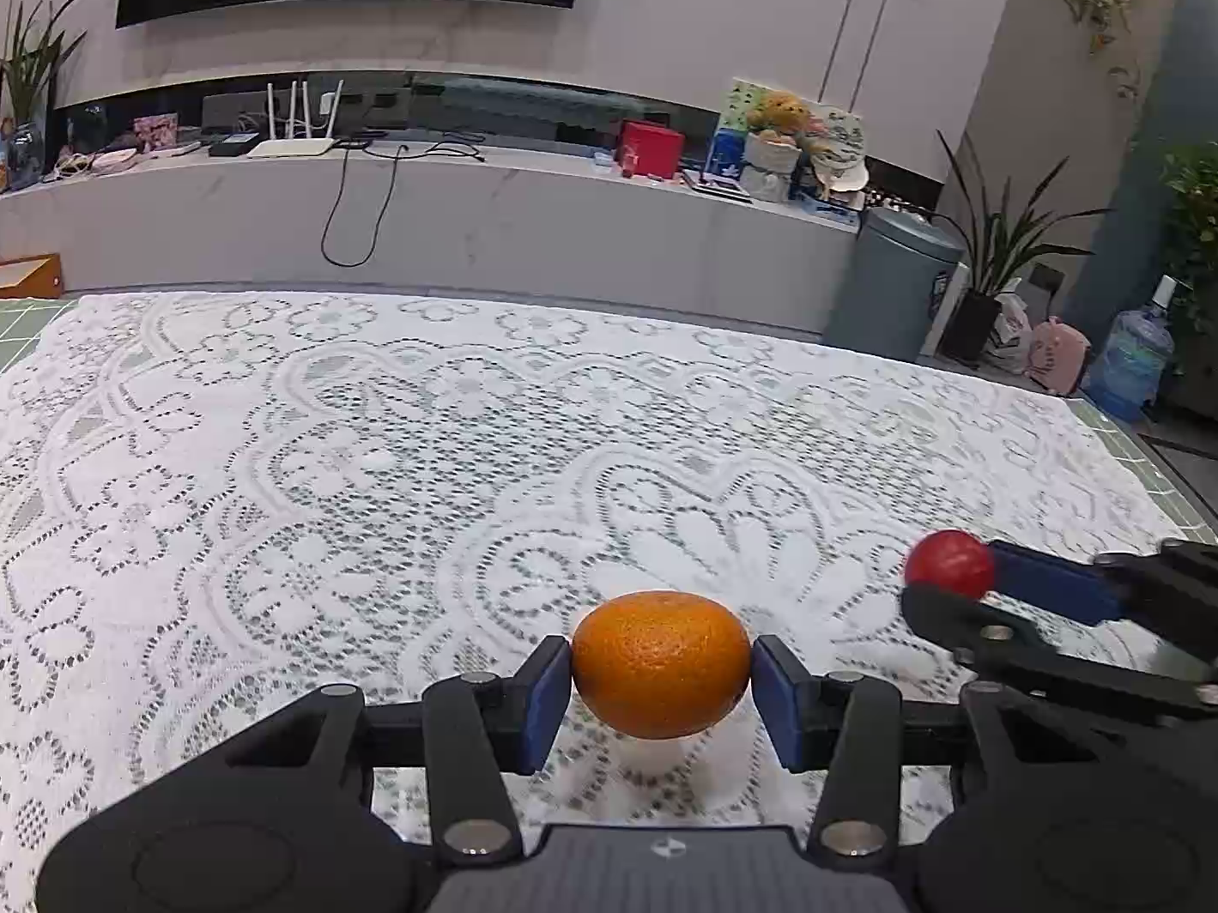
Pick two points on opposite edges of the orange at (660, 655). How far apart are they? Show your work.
Real span ≈ 3.5 cm
Endpoints: (660, 590), (660, 738)
Span in pixels = 738 − 590 = 148 px
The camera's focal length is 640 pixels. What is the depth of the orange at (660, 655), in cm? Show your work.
Depth = focal length × real span / span in pixels = 640 × 3.5 / 148 = 15.1 cm
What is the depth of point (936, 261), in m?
1.313
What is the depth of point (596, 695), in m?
0.143
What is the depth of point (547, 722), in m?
0.115
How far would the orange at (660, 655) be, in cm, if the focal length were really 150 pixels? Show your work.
Depth = focal length × real span / span in pixels = 150 × 3.5 / 148 = 3.5 cm
